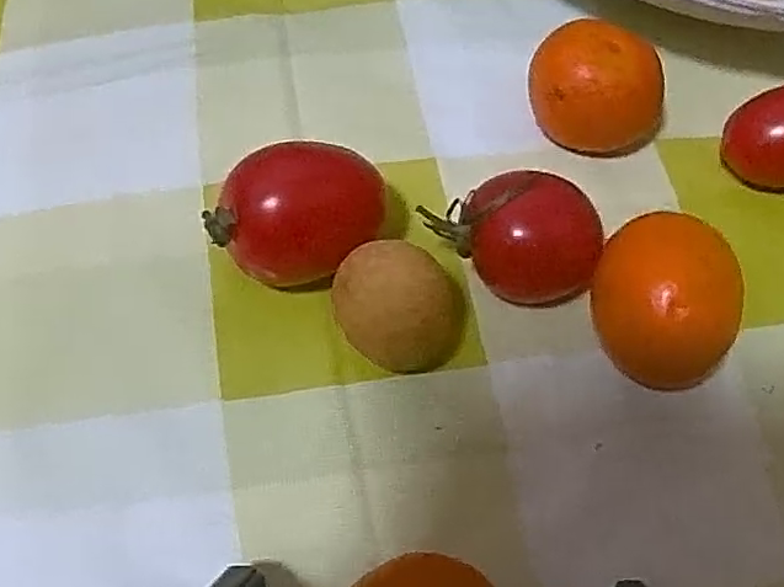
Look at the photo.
Q1. Is the width of the red tomato near (x=299, y=202) under 0.07 meters? Yes or no?
A1. Yes.

Q2. Could you check if the small orange near (x=668, y=275) is to the left or right of the red tomato near (x=299, y=202) in this image?
A2. right

Q3. Would the small orange near (x=668, y=275) turn out too wide for fingers spreading to 0.01 meters? Yes or no?
A3. Yes.

